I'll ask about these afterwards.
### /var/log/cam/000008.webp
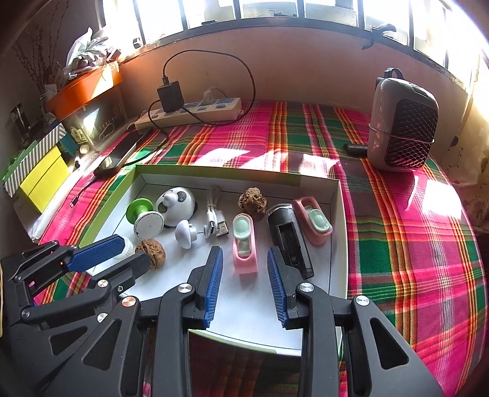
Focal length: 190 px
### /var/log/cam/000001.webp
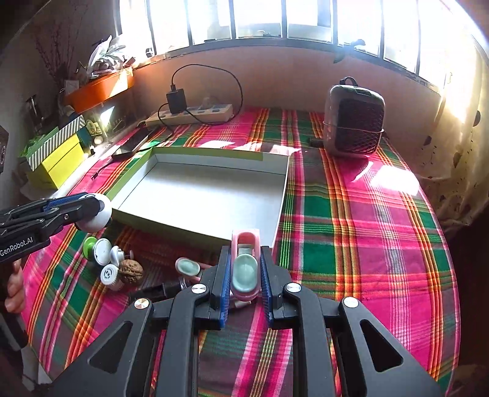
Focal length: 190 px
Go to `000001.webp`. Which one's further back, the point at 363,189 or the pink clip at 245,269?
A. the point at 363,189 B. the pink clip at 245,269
A
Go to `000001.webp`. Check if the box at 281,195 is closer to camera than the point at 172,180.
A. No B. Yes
B
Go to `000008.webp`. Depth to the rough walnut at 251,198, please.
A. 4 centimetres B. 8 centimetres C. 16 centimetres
C
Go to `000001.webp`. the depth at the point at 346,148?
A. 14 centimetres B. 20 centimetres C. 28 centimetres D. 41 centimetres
C
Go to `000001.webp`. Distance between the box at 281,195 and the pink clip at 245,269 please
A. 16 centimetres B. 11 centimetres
A
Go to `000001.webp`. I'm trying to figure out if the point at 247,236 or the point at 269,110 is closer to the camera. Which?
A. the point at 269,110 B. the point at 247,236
B
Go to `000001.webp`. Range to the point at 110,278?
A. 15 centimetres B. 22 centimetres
A
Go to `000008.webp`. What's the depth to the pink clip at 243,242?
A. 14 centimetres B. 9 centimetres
A
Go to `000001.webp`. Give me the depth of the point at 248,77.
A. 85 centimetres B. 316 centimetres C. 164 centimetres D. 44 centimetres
D
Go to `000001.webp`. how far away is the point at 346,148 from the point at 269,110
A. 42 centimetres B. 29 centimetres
B
